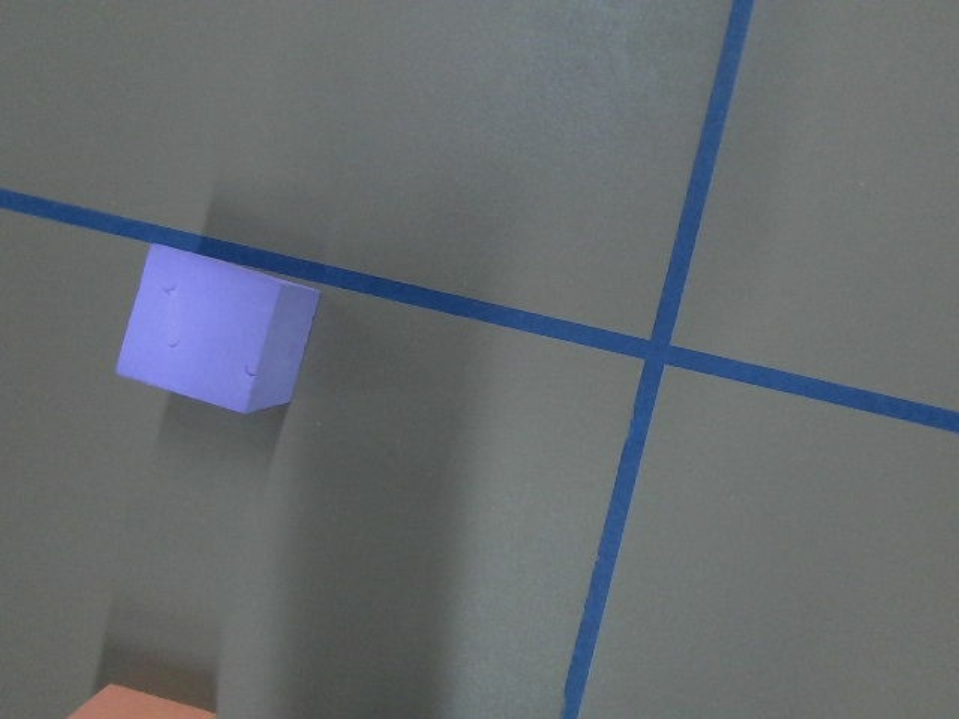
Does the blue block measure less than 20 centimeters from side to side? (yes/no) yes
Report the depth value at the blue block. 30.1 centimeters
